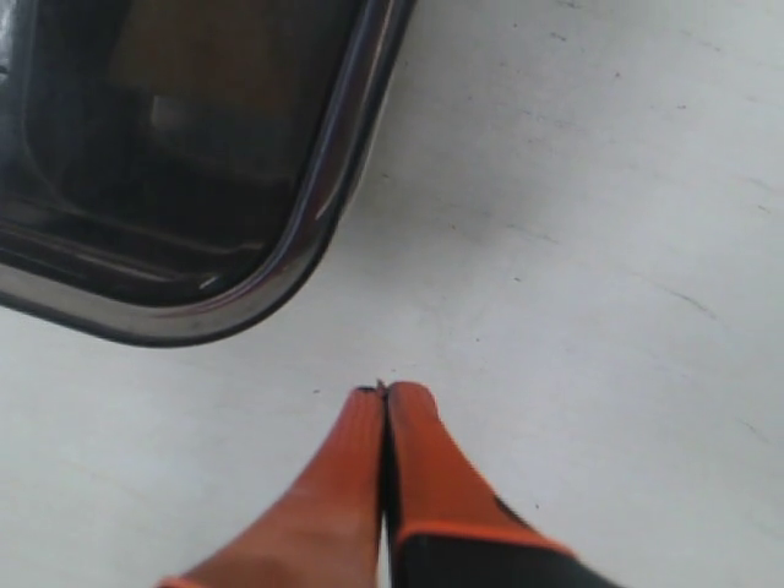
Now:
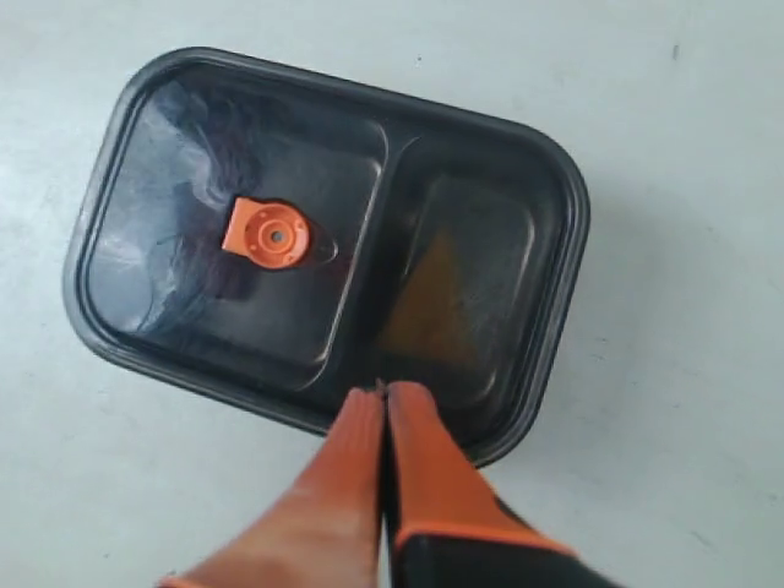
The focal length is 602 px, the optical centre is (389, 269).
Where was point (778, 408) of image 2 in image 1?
out of view
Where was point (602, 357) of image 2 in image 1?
[562, 38]
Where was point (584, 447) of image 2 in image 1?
[529, 191]
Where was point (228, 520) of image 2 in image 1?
[23, 336]
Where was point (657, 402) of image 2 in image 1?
[648, 107]
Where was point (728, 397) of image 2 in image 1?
[764, 88]
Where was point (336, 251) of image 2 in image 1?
out of view
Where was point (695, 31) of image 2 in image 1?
out of view
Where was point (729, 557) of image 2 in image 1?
[732, 326]
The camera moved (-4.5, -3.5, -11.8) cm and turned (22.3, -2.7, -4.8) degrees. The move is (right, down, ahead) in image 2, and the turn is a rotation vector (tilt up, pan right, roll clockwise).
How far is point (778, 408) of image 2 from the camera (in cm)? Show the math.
Match in image 1: out of view, so can't triangulate
Depth by eye ~ 29.2 cm
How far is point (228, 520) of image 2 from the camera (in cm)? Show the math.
Match in image 1: (23, 336)
Lens distortion: small
Without the rotation = (23, 336) rotated by (-22.3, 2.7, 4.8) degrees = (6, 557)
Disparity in x = 6 - 228 = -222 px
Pixels from centre = 6 - 389 = -383 px
Depth = (focal length * move right - pixels from centre * move ahead) / disparity = (602 * (-4.5) - (-383) * (-11.8)) / (-222) = (-2709 - 4519.4) / (-222) = -7228.4 / (-222) = 32.6 cm
